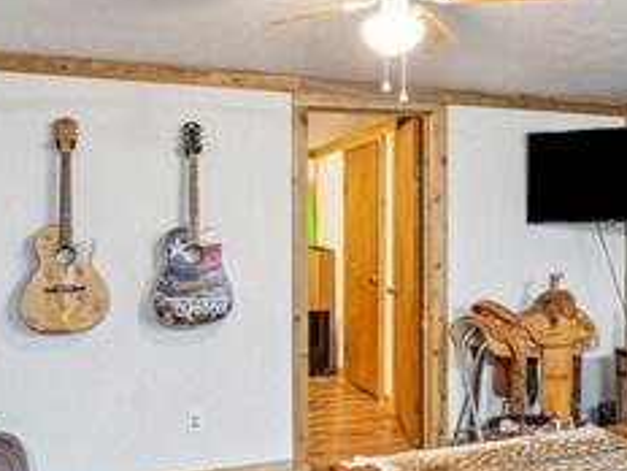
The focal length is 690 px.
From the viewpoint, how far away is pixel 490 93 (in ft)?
14.7

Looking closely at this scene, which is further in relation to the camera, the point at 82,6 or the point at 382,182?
the point at 382,182

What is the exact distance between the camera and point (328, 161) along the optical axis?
24.7ft

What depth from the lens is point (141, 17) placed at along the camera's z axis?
114 inches

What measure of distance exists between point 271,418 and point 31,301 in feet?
4.85

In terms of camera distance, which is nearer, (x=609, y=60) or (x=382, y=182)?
(x=609, y=60)

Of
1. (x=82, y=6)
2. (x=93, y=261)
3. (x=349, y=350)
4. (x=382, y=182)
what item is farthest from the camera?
(x=349, y=350)

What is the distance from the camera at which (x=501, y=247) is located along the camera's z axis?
4.56m

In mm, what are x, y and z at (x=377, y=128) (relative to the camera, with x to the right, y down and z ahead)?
(497, -857, 5487)

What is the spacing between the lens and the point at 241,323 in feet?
13.0

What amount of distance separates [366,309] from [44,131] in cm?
333

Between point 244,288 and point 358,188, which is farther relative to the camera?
point 358,188

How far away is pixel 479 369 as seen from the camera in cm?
432

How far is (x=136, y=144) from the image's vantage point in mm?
3717

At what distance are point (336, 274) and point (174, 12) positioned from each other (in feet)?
15.7

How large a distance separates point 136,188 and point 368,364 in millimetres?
3002

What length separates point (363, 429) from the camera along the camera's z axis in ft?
16.7

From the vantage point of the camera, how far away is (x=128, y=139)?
3.70 meters

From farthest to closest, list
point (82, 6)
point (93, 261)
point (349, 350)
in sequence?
point (349, 350) > point (93, 261) > point (82, 6)

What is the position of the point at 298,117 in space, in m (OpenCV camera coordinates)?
(-0.09, -0.70, 4.05)

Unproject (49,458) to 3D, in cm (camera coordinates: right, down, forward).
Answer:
(-135, 113, 358)

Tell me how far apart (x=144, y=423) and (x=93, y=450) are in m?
0.29

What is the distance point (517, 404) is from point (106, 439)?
2.29 meters
